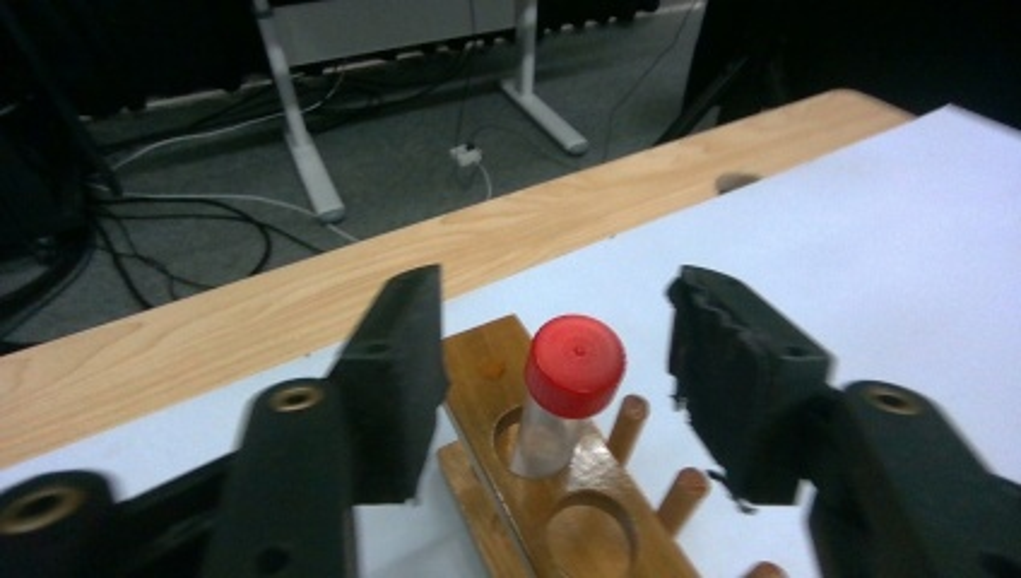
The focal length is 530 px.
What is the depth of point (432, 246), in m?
0.363
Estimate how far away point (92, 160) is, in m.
1.220
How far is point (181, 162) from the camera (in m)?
1.517
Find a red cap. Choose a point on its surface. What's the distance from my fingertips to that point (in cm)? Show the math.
Where the fingertips would meet: pixel (555, 324), depth: about 11.4 cm
Red cap: pixel (576, 355), depth: about 11.1 cm
Ahead = object depth - fingertip depth = 11.1 - 11.4 = -0.3 cm
Right of the fingertips: about 0.4 cm
Down from the fingertips: about 0.6 cm
Straight-line distance = sqrt(ahead^2 + right^2 + down^2) = sqrt((-0.3)^2 + 0.4^2 + 0.6^2) = 0.8 cm
